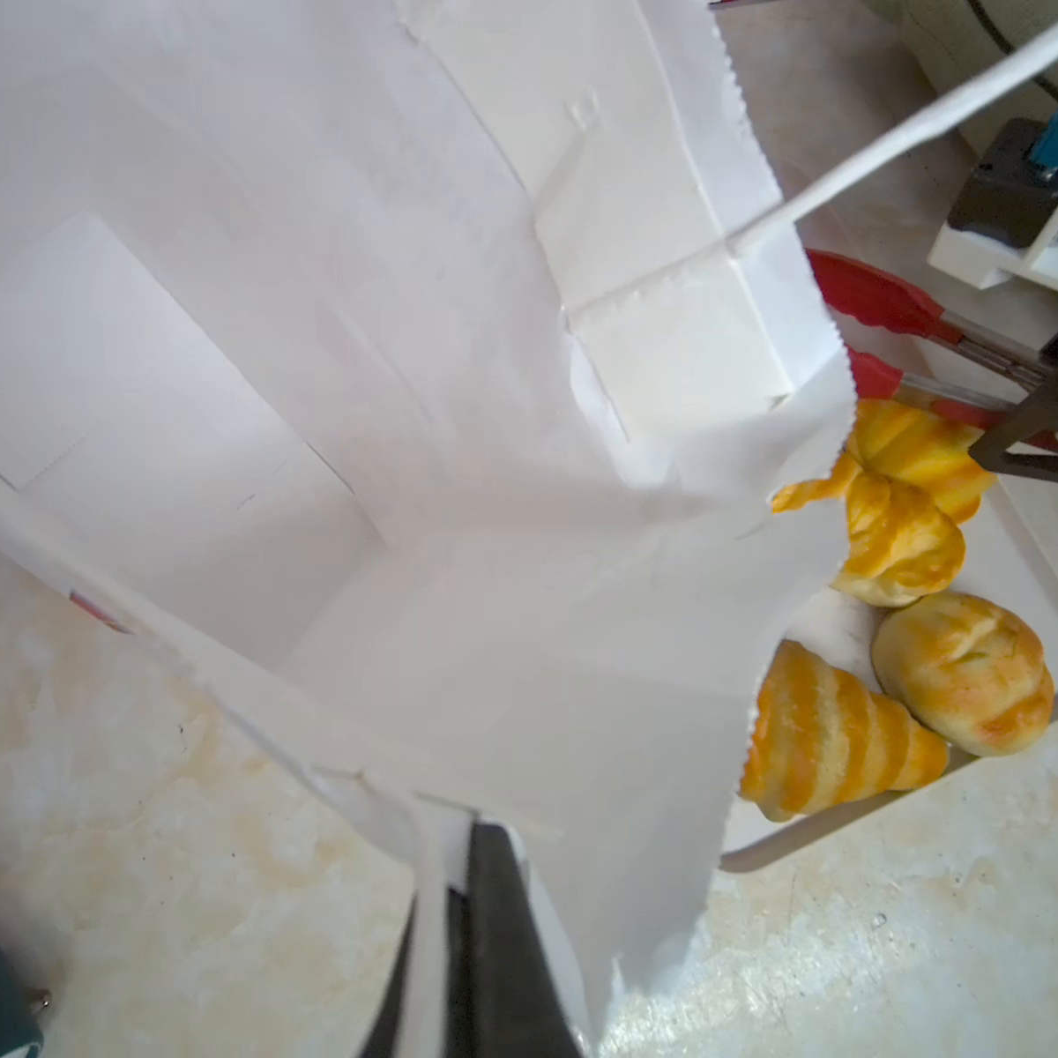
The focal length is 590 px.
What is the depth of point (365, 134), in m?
0.152
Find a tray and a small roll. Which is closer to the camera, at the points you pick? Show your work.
Tray: pixel (1005, 570), depth ~ 35.5 cm
Small roll: pixel (958, 655), depth ~ 30.0 cm
Depths: 30.0 < 35.5
Closer: small roll
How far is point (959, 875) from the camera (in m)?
0.314
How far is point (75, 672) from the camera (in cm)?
33.1
